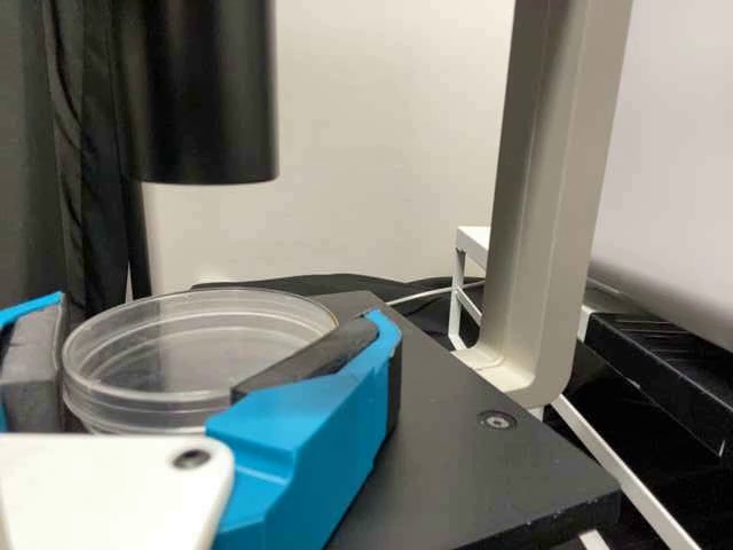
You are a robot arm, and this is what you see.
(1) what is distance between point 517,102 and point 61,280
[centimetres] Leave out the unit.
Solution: 88.7
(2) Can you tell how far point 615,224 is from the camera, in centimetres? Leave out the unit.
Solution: 36.0
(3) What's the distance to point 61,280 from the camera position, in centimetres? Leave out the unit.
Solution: 88.2
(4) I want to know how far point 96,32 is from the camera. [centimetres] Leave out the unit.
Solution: 78.5
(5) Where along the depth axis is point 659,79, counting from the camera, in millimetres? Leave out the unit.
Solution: 319
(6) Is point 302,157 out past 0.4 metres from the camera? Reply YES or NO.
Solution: YES
